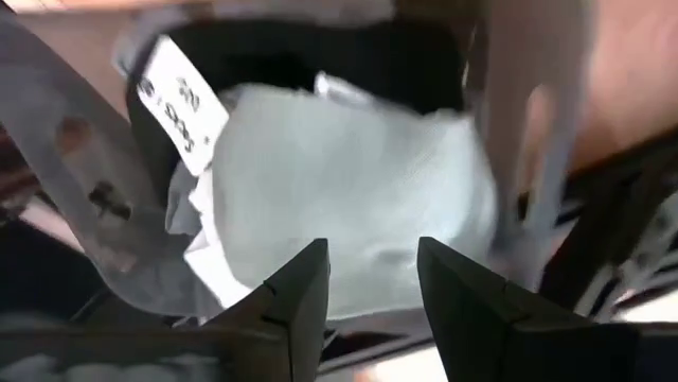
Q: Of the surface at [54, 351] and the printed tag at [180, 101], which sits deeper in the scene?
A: The printed tag at [180, 101].
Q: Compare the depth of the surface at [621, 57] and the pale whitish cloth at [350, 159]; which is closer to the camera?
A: The pale whitish cloth at [350, 159].
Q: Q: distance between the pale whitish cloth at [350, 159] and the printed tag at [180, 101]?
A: Approx. 7.5 cm.
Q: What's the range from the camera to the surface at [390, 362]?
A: Approx. 27.9 cm.
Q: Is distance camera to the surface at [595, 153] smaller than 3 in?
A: No.
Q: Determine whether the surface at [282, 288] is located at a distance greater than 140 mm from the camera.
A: No.
